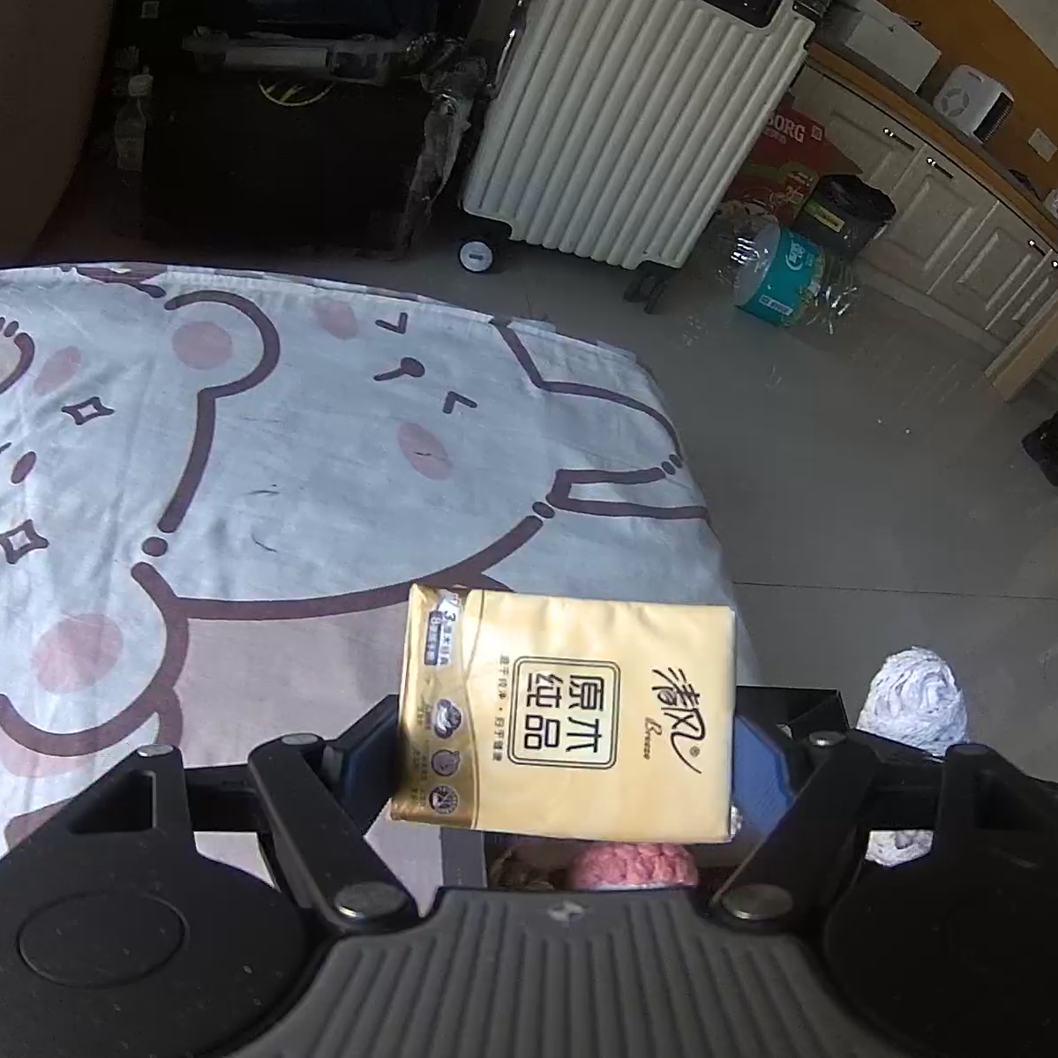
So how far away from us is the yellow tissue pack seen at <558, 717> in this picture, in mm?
It's about 130 millimetres away.

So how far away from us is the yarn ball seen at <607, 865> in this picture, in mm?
It's about 250 millimetres away.

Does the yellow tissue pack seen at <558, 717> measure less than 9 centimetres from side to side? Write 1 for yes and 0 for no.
1

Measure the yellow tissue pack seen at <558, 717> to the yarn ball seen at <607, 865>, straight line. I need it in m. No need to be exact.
Roughly 0.16 metres.

